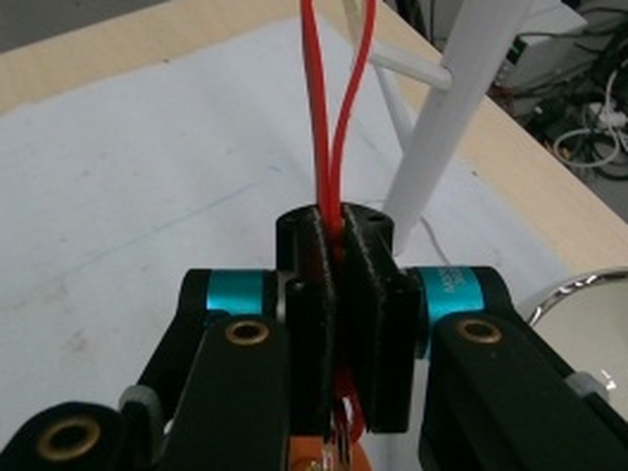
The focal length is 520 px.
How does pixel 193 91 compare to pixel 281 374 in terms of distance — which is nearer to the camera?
pixel 281 374

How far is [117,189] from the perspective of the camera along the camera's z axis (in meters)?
0.312

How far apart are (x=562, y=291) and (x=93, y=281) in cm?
22.9

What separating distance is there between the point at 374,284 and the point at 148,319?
21.6 cm

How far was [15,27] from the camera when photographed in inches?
51.94

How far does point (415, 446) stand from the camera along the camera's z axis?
24.0cm

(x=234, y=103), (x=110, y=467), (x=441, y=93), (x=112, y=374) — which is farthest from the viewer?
(x=234, y=103)

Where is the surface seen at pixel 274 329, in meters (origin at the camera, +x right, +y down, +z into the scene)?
(-0.005, 0.013, 0.070)

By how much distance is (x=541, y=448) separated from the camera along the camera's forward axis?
0.173 ft

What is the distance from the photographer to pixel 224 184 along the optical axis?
12.73 inches

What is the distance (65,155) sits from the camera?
1.053 feet

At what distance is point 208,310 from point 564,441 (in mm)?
53

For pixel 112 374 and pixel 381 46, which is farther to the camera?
pixel 112 374

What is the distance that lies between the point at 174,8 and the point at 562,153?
1.110m

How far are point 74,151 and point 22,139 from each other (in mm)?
37

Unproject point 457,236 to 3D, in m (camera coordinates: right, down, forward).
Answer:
(0.086, 0.001, 0.320)

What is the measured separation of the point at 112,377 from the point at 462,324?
0.739 feet

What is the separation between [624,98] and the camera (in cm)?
133.7

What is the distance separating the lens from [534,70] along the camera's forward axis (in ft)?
4.345

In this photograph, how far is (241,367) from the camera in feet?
0.206

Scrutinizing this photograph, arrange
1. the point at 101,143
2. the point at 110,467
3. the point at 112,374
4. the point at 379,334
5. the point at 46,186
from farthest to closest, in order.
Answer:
1. the point at 101,143
2. the point at 46,186
3. the point at 112,374
4. the point at 379,334
5. the point at 110,467

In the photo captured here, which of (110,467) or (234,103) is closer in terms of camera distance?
(110,467)

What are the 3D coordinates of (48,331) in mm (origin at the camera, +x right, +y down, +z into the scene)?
(-139, 51, 261)
